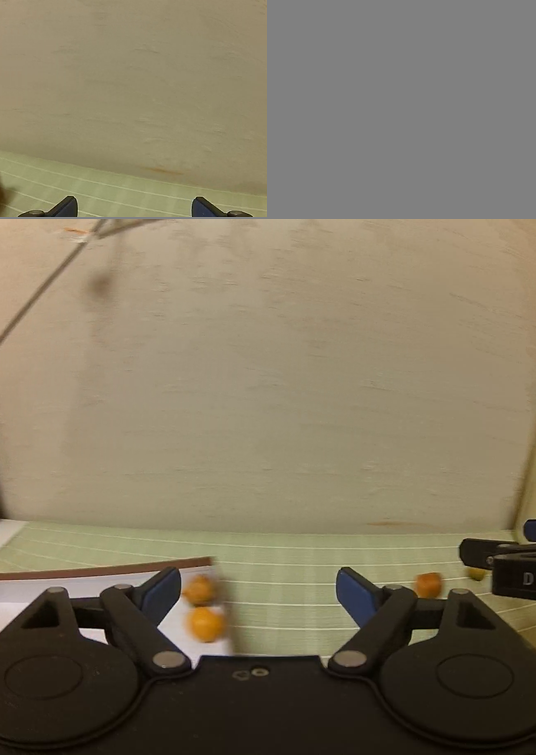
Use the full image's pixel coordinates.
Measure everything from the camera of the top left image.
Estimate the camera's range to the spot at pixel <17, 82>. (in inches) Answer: 17.3 in
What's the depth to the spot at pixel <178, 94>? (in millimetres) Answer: 360 mm
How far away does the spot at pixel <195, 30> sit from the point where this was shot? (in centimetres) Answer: 32.5 cm
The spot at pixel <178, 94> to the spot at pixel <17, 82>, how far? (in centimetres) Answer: 31.2 cm
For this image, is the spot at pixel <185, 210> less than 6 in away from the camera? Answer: No
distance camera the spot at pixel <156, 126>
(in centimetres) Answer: 38.4 cm
